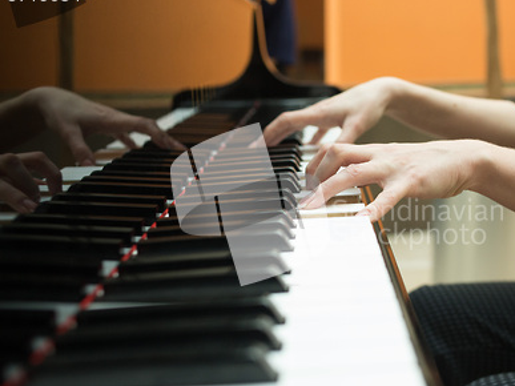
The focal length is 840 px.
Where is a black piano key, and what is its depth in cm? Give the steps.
Position in the image: (153, 370)
Opposite edges: (25, 384), (268, 365)
Span in pixels = sqrt((268 - 25)^2 + (384 - 365)^2) = 244 px
Actual span: about 9.3 cm
Depth = focal length * actual span / span in pixels = 840 * 9.3 / 244 = 32.0 cm
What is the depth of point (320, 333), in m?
0.35
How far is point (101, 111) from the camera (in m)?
0.44
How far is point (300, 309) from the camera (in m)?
0.36
